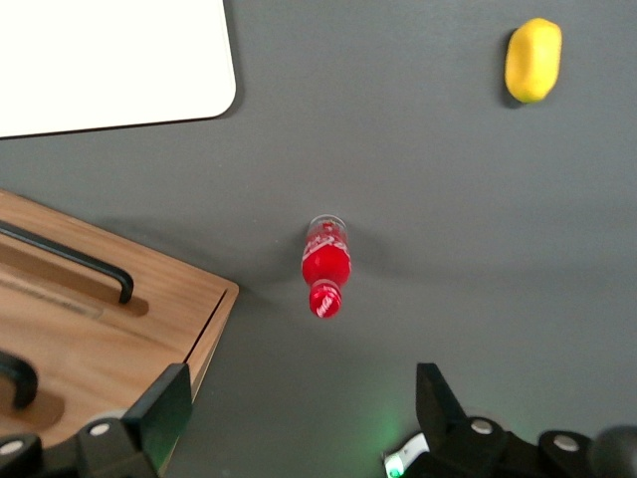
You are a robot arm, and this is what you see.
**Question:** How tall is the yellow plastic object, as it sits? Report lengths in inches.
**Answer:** 1.8

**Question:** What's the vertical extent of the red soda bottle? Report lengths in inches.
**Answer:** 7.3

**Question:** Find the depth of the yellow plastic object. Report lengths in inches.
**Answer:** 15.5

